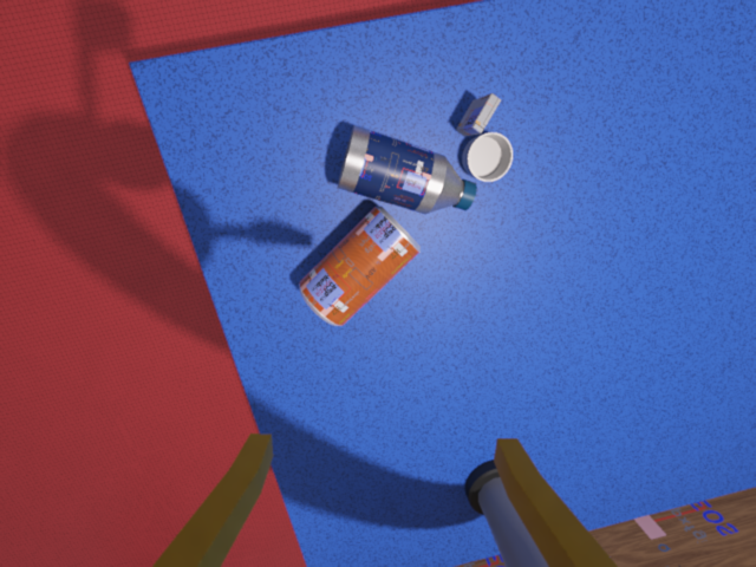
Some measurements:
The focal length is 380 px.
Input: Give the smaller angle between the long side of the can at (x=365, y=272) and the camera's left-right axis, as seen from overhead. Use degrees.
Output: 44°
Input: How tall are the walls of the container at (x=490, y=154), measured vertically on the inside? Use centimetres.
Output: 2.1 centimetres
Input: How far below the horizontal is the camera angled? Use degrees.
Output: 70°
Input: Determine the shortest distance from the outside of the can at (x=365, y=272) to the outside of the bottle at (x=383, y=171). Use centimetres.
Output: 0.4 centimetres
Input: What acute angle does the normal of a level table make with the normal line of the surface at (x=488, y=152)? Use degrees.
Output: 0°
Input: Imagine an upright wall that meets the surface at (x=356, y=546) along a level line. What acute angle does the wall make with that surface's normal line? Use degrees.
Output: 0°
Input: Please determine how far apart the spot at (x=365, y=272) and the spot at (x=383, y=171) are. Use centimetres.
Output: 9.6 centimetres
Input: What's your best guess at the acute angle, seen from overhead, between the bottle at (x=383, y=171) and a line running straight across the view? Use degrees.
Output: 17°
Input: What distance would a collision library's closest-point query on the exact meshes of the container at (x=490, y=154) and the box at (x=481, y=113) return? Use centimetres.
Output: 0.7 centimetres
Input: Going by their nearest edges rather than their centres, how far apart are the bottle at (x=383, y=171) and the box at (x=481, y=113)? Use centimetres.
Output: 3.2 centimetres
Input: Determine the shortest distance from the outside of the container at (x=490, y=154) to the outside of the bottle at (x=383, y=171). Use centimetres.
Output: 0.7 centimetres
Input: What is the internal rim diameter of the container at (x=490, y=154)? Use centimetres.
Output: 4.5 centimetres
